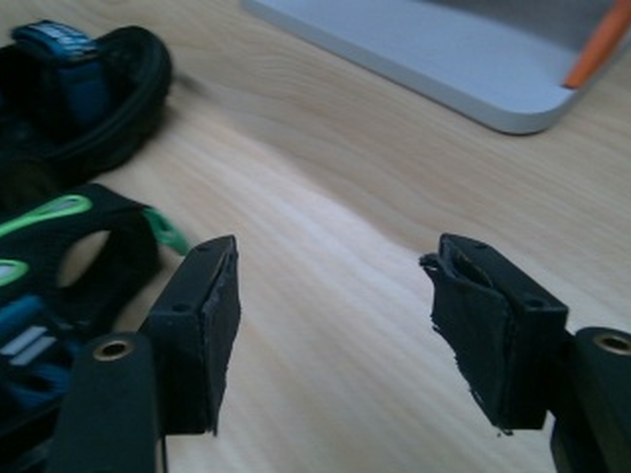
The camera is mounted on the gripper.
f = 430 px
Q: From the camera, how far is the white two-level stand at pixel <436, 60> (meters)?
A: About 0.235 meters from the camera.
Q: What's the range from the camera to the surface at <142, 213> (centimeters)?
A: About 16.6 centimeters.
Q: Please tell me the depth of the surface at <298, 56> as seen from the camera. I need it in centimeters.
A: 27.1 centimeters or so.
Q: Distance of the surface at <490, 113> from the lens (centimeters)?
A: 21.3 centimeters or so.
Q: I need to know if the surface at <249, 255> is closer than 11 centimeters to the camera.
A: No.
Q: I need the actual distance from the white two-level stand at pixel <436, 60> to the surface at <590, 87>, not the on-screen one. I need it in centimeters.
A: Around 8.1 centimeters.
